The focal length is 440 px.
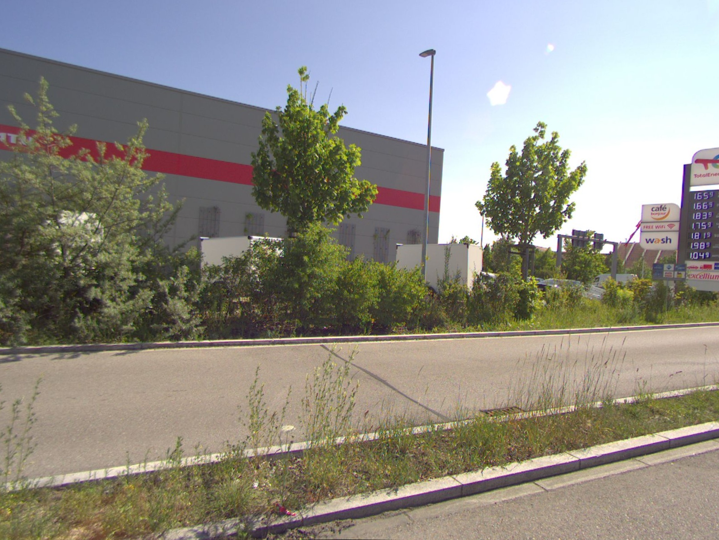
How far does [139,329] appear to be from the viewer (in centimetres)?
733

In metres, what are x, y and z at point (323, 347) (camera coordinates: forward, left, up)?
(7.06, 0.58, -1.19)

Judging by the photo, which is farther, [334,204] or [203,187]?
[203,187]

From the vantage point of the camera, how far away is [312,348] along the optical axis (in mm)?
7200

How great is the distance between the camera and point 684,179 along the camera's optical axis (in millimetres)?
18142

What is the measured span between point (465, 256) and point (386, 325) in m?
7.95

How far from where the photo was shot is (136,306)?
683cm

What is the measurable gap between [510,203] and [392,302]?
6.34 meters

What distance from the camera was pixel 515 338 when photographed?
8859 mm

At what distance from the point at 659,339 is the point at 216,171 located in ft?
66.1

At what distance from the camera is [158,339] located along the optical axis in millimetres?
7208

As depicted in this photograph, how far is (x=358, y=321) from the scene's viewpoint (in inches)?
363

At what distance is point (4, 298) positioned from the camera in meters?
6.51

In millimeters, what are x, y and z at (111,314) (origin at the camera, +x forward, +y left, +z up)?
(6478, 3703, -631)

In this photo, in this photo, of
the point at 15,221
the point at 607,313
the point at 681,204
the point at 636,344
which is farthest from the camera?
the point at 681,204

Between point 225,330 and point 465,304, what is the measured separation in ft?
20.7

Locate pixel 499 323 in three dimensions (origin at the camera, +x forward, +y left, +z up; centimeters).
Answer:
(1017, -317, -117)

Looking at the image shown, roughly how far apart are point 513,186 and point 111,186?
10431 mm

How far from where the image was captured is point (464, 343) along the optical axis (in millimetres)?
8087

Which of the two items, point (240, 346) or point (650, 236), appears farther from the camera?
point (650, 236)

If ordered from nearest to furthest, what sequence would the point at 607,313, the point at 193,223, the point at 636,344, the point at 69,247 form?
the point at 69,247 < the point at 636,344 < the point at 607,313 < the point at 193,223

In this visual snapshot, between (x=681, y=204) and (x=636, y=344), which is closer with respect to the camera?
(x=636, y=344)

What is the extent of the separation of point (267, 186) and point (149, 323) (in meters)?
3.70
